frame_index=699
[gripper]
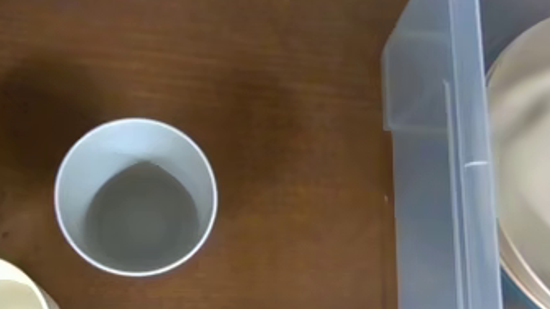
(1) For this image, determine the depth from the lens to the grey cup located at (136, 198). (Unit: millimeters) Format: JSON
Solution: {"result_mm": 328}
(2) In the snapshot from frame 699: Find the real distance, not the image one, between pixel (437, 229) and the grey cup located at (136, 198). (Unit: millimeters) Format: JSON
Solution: {"result_mm": 178}
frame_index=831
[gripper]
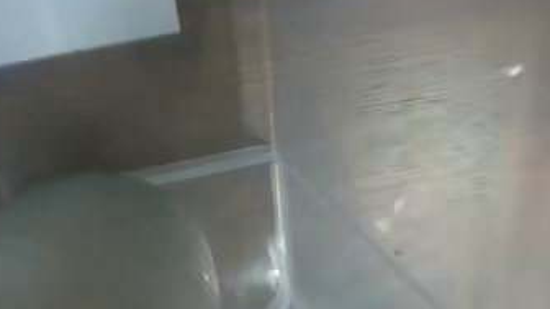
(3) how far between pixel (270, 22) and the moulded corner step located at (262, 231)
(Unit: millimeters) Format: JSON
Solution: {"result_mm": 72}
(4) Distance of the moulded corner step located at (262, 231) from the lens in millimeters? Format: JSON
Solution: {"result_mm": 186}
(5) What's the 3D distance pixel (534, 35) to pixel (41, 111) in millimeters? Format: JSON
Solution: {"result_mm": 158}
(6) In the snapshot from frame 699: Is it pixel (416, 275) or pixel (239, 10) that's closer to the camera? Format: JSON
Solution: {"result": "pixel (416, 275)"}
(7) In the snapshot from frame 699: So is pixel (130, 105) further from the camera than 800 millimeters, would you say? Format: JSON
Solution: {"result": false}
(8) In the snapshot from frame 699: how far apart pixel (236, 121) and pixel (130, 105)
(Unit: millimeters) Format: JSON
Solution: {"result_mm": 71}
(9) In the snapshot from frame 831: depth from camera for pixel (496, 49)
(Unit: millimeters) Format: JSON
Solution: {"result_mm": 183}
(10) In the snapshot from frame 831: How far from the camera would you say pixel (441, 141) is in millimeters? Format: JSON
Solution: {"result_mm": 192}
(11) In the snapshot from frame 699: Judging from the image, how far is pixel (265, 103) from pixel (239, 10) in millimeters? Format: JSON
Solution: {"result_mm": 72}
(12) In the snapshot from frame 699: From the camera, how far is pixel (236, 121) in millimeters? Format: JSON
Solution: {"result_mm": 360}
